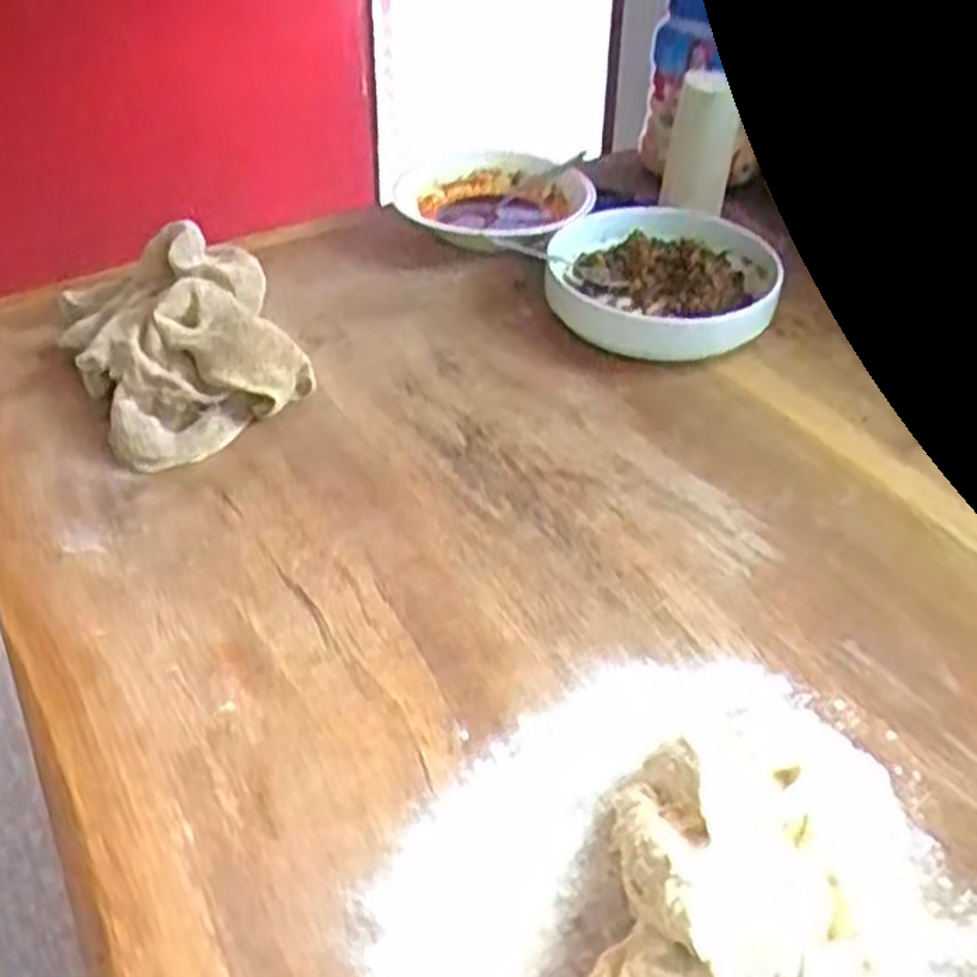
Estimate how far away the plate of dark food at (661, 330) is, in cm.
88.3
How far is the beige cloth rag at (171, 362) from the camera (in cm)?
82.0
